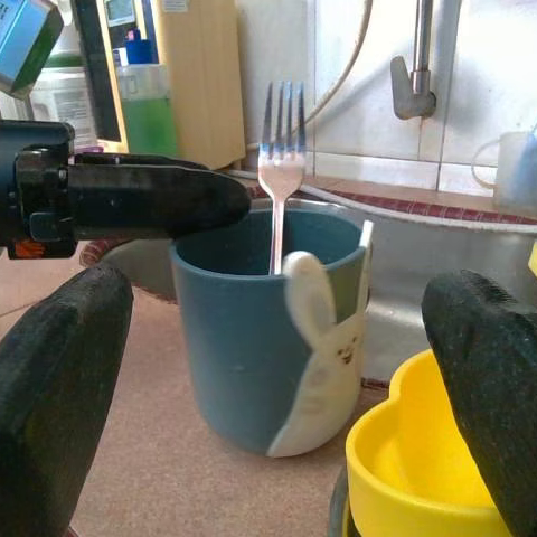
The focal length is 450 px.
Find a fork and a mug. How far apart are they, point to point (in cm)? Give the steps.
Fork: at (281, 165), depth ≈ 22.4 cm
Mug: at (275, 341), depth ≈ 16.3 cm
Offset in the image plane ≈ 7.7 cm
Depth offset = 22.4 − 16.3 = 6.1 cm
Total distance = √(offset in the image plane² + depth offset²) = √(7.7² + 6.1²) = 9.8 cm
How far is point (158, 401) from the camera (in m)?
0.24
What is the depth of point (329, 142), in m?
0.68
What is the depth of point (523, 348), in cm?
6.7
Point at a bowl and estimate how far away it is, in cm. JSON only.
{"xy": [405, 442], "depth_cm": 13.3}
